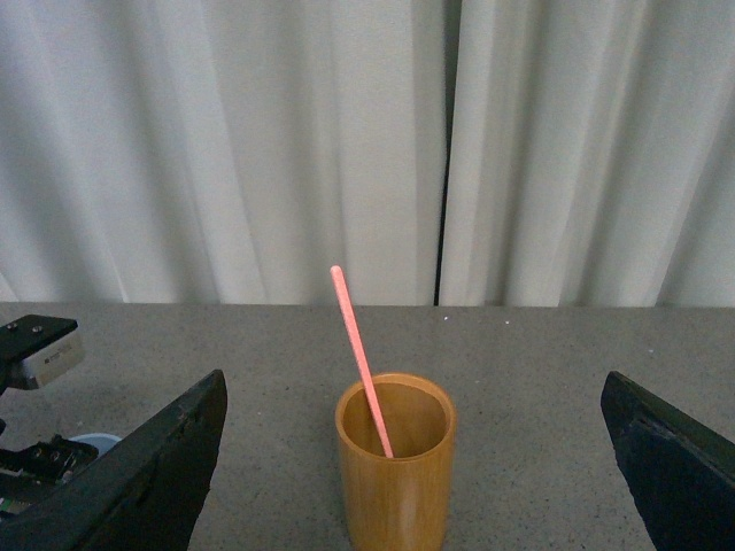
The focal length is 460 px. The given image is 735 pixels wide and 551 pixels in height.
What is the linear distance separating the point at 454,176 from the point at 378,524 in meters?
0.401

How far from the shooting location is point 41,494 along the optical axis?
0.912 feet

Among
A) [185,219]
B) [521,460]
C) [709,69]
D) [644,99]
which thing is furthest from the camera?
[185,219]

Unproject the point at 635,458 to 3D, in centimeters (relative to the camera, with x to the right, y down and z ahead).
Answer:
(5.2, 3.5, 8.8)

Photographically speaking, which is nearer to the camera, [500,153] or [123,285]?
[500,153]

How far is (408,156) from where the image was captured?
21.16 inches

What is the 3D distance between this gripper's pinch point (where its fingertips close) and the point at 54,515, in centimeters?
6.4

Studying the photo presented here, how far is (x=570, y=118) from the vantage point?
0.519 meters

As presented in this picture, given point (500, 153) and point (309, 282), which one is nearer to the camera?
point (500, 153)

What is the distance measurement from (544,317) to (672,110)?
0.286 metres

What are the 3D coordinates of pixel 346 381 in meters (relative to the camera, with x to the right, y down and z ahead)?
(-0.025, 0.114, 0.519)

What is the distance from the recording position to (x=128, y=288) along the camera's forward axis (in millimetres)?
675

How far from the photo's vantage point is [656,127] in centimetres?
53.6

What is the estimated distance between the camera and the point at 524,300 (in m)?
0.667

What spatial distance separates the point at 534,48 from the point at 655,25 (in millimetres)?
127

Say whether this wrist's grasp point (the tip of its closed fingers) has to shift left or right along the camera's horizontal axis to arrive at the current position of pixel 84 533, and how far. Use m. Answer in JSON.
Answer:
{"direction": "left", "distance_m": 0.044}

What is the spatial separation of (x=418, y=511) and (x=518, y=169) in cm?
44.4

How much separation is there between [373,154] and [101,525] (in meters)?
0.518

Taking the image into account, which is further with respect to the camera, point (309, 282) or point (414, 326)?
point (309, 282)

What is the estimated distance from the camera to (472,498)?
1.273 ft

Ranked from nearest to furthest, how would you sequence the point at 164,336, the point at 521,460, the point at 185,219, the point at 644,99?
the point at 521,460 < the point at 644,99 < the point at 164,336 < the point at 185,219

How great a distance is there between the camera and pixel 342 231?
0.633 meters

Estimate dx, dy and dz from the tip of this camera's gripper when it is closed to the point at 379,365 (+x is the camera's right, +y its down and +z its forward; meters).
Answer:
(0.005, 0.077, 0.442)

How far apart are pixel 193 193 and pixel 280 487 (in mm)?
407

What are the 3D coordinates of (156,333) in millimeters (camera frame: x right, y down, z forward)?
(-283, 70, 609)

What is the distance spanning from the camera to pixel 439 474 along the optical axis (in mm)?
290

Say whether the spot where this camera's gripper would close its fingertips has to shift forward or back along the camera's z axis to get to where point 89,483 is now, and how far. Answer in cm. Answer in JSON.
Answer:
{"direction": "back", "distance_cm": 3.4}
